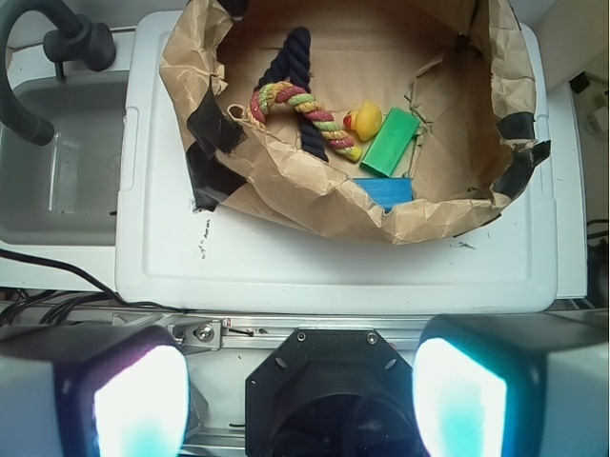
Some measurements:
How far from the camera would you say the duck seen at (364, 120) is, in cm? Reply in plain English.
Along the camera's viewing axis, the duck seen at (364, 120) is 27.3 centimeters out.
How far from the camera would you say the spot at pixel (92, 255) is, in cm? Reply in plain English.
Along the camera's viewing axis, the spot at pixel (92, 255) is 29.5 centimeters out.
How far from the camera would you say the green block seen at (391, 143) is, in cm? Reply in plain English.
Along the camera's viewing axis, the green block seen at (391, 143) is 27.7 centimeters out.
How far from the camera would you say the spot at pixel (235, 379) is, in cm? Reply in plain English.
Along the camera's viewing axis, the spot at pixel (235, 379) is 27.5 centimeters out.
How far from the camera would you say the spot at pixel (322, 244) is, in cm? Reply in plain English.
Along the camera's viewing axis, the spot at pixel (322, 244) is 28.1 centimeters out.
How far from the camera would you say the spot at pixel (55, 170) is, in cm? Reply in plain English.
Along the camera's viewing axis, the spot at pixel (55, 170) is 30.5 centimeters out.
